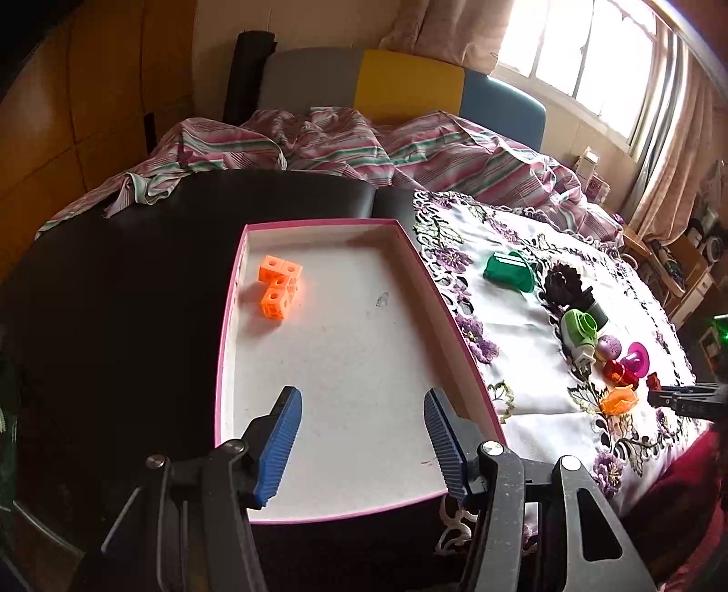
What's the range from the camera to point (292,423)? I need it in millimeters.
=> 98 mm.
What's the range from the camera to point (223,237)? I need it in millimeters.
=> 331 mm.
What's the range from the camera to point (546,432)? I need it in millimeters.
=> 200 mm.
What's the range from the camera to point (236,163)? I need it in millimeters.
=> 527 mm.
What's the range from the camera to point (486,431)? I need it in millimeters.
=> 190 mm.
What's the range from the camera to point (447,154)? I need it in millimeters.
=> 636 mm.
